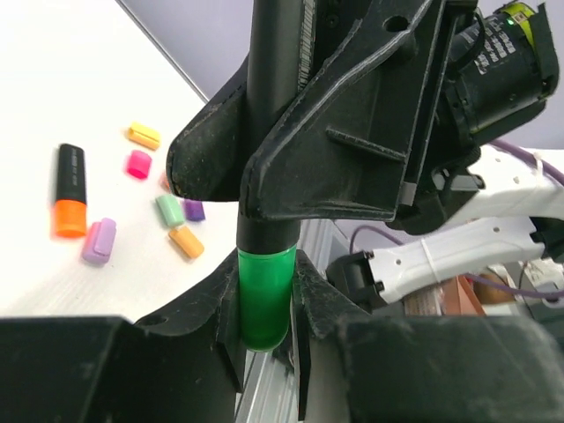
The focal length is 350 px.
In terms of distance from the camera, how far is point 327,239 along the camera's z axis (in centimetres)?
74.2

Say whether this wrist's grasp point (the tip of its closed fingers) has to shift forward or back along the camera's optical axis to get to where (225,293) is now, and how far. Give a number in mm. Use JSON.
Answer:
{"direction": "back", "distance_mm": 57}

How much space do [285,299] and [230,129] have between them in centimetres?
5.4

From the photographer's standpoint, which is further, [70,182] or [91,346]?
[70,182]

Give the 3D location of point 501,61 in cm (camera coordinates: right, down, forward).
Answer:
(11.3, -8.0, 17.7)

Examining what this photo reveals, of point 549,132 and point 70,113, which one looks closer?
point 70,113

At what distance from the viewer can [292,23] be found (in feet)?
0.278

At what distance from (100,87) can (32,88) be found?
0.088m

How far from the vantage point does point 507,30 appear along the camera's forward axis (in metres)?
0.175

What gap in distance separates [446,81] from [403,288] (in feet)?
1.043

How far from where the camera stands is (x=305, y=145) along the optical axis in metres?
0.086

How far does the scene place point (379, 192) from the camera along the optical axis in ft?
0.411

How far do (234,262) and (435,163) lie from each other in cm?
16.4

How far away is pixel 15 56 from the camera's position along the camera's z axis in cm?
36.8

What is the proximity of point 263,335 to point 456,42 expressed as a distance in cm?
17.9

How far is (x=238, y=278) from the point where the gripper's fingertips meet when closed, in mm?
43

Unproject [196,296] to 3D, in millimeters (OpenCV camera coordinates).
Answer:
(-23, 21, 91)

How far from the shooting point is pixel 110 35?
19.80 inches

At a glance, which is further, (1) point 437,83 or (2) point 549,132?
(2) point 549,132

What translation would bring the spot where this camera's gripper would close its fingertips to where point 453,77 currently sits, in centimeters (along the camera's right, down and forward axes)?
(9.7, -9.1, 3.4)

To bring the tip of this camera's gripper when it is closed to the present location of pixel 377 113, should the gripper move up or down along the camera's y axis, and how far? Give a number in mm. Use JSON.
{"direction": "up", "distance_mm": 53}

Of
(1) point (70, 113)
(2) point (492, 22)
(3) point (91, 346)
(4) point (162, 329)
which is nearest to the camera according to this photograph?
(3) point (91, 346)

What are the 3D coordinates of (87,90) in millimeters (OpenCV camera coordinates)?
(-244, -157, 424)

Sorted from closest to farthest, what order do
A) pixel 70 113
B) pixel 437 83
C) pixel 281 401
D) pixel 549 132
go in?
pixel 437 83 → pixel 70 113 → pixel 281 401 → pixel 549 132

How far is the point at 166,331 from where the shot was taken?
0.062 meters

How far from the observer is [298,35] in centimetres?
8.7

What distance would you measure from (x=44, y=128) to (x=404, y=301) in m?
0.851
